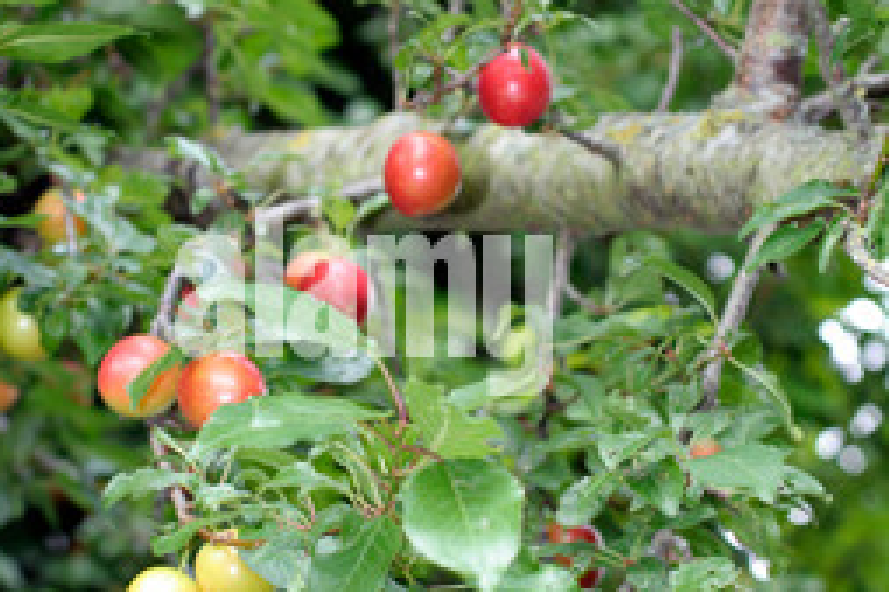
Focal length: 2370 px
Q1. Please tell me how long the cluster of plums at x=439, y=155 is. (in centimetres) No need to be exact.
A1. About 8 centimetres.

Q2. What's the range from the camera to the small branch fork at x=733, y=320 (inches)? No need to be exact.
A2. It's about 33 inches away.

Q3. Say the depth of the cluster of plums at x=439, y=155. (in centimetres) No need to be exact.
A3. 95 centimetres or so.

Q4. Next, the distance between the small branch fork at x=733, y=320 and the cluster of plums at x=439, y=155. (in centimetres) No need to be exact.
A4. Around 17 centimetres.

